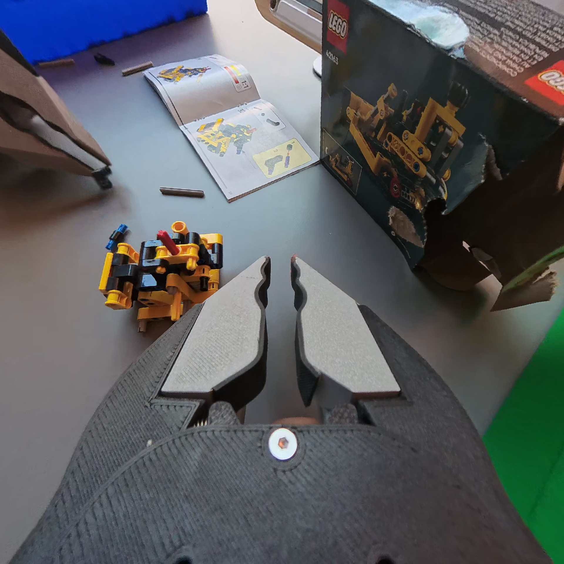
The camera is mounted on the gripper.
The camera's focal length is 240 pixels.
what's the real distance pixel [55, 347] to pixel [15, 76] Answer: 19.4 cm
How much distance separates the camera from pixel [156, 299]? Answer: 15.0 cm
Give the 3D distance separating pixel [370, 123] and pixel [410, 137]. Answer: 3.4 cm
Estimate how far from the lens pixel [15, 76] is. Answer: 16.8 cm
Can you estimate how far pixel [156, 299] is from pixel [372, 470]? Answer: 14.5 cm
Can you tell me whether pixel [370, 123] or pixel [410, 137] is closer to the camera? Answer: pixel [410, 137]
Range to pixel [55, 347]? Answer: 15.8 cm
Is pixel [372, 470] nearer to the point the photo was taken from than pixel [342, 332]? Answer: yes
